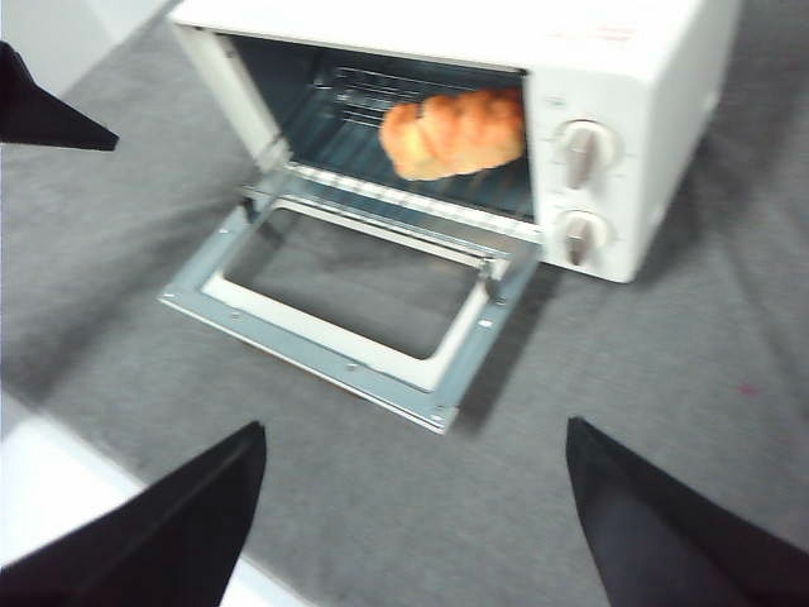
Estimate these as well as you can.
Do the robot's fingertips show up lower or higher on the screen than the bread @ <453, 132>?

lower

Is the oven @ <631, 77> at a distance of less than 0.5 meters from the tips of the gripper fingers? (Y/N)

Y

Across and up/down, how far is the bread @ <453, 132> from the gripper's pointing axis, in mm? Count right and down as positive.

27, -38

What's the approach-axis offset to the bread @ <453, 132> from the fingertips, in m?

0.314

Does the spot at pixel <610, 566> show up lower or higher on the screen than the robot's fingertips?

lower

